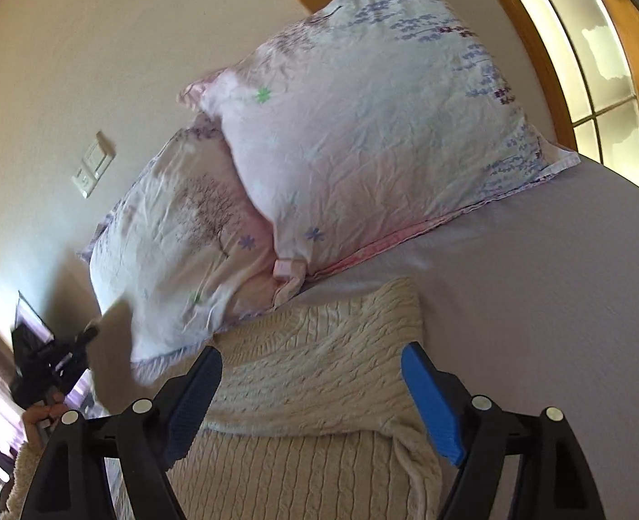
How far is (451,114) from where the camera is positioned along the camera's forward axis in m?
0.26

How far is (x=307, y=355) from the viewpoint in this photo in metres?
0.29

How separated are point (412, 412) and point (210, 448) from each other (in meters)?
0.23

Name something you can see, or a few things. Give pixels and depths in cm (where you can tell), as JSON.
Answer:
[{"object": "wooden-framed window", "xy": [593, 70]}, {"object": "lilac bed sheet", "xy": [539, 297], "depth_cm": 18.7}, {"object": "wall switch", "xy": [93, 163], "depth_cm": 50.4}, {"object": "cream cable-knit sweater", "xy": [313, 388]}]

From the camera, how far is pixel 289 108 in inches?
12.49

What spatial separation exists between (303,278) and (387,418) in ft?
0.84

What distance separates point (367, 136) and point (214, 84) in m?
0.31

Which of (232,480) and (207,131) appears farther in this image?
(207,131)

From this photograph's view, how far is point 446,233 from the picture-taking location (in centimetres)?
32.4

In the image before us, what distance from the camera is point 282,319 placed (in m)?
0.39

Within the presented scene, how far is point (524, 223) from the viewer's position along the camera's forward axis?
258mm

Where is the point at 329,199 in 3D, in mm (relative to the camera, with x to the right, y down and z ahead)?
(12, -75, 341)

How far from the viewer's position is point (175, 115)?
18.28 inches

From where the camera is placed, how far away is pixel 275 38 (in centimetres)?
31.9

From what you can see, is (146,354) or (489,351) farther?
(146,354)

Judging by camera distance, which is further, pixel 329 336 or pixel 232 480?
pixel 329 336

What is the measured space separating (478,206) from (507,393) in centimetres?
25.2

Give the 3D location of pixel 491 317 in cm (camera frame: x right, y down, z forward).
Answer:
(14.6, 4.6, 20.0)
